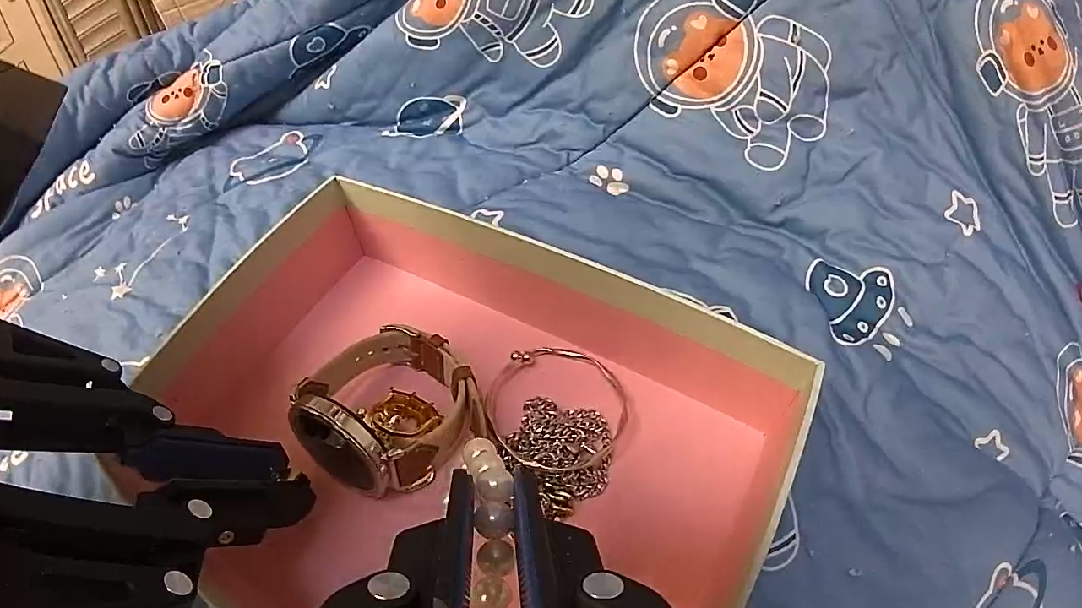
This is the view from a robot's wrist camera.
**Determine whether the pink-lined box at column 723, row 397 must move left or right to become horizontally centred in the image.**
Left.

**Going by the photo, to move the wristwatch to where the pink-lined box at column 723, row 397 is, would you go right or left?**
Right.

**Is the wristwatch more than 10 cm in width? Write 1 for yes and 0 for no.**
0

